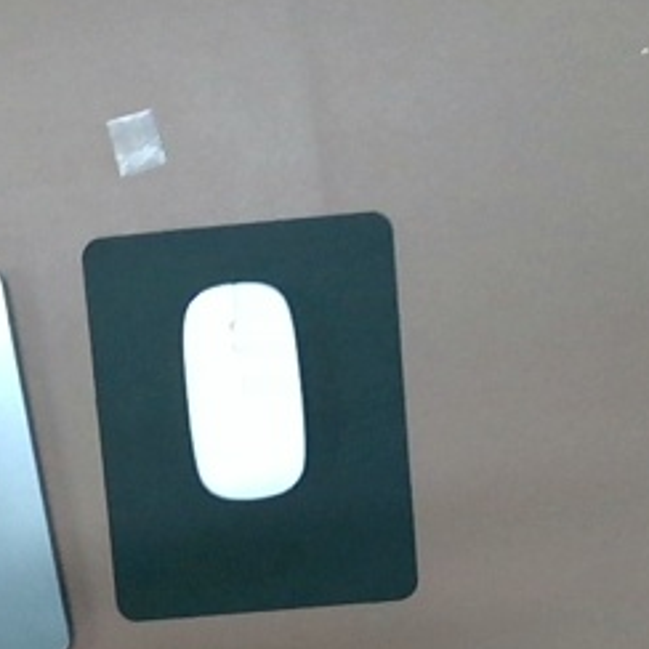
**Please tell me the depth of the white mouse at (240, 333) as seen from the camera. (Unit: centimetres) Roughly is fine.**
It's 54cm away.

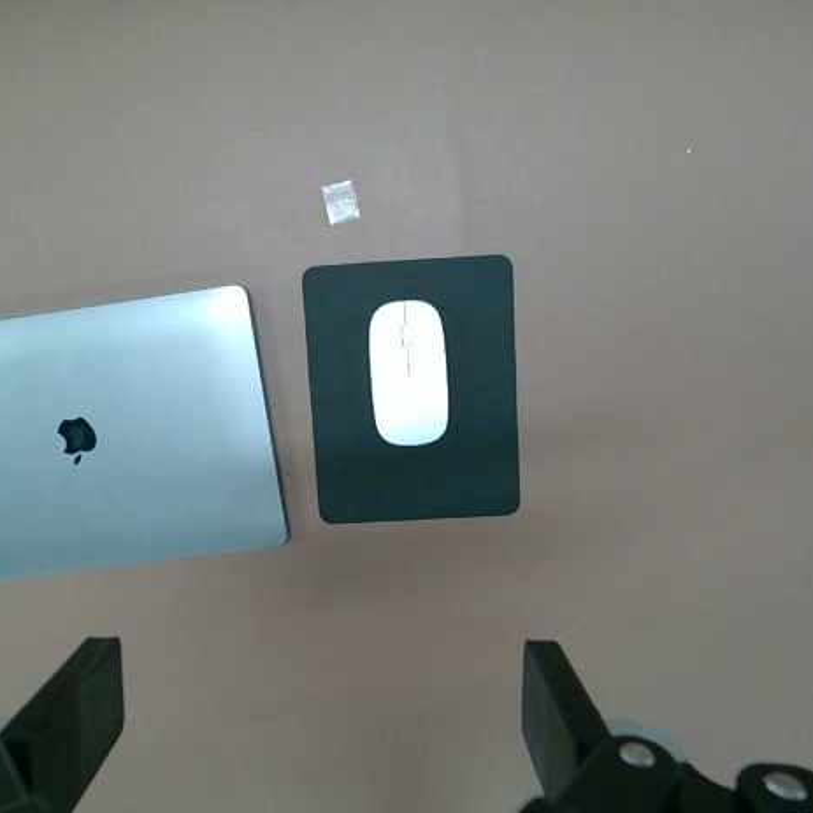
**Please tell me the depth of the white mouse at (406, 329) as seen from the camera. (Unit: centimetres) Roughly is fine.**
It's 53cm away.

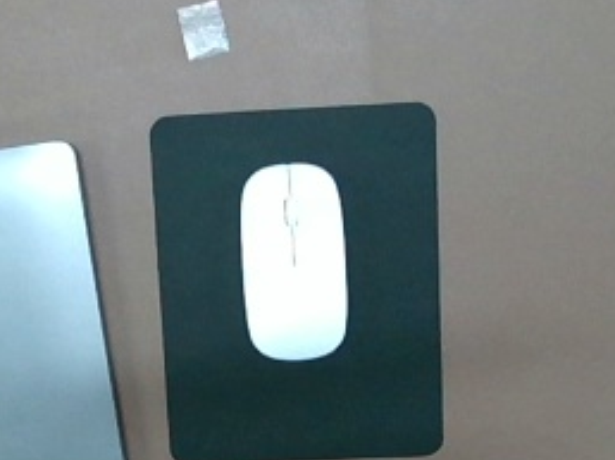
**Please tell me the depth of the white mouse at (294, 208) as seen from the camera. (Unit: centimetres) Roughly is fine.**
It's 53cm away.

